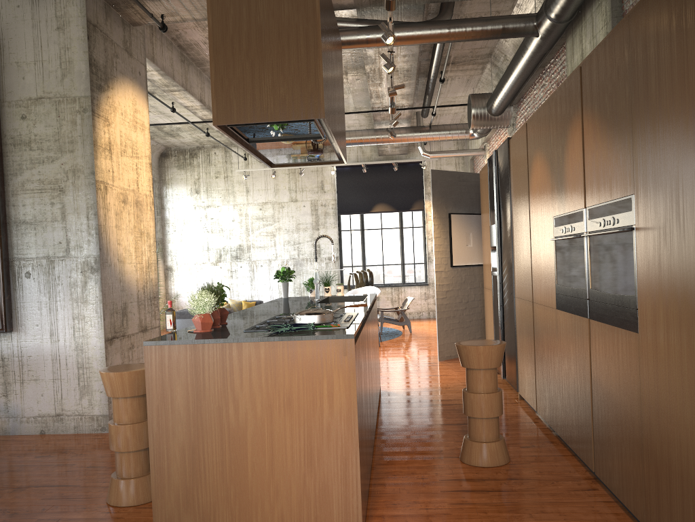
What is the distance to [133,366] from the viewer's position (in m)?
4.53

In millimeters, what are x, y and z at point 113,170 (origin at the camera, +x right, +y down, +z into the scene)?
(-2591, -1219, 6665)

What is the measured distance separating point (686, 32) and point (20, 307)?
633 cm

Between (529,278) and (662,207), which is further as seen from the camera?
(529,278)

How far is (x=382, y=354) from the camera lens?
10.8 meters

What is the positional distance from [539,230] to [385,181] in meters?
11.7

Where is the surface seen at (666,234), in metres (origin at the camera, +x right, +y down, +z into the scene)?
(1.61, -0.23, 3.04)

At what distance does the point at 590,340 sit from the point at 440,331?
5571mm

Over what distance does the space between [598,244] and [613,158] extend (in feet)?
2.03

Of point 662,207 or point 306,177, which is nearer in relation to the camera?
point 662,207

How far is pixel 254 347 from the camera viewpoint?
3.49 metres

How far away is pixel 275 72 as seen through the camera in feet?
11.5

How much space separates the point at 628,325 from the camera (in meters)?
3.60

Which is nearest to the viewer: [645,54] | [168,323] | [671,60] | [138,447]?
[671,60]

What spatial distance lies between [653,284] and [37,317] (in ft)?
19.1

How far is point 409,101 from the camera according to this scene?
11.4 m

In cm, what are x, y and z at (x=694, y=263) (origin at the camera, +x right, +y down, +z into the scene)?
(160, -8, 277)

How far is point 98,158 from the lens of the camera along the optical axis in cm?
632

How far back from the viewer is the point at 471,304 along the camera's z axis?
10314mm

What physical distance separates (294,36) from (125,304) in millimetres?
4334

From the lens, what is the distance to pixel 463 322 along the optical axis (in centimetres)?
1019

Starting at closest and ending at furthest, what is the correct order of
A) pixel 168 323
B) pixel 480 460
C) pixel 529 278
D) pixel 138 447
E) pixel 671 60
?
1. pixel 671 60
2. pixel 168 323
3. pixel 138 447
4. pixel 480 460
5. pixel 529 278

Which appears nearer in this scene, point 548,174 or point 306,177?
point 548,174
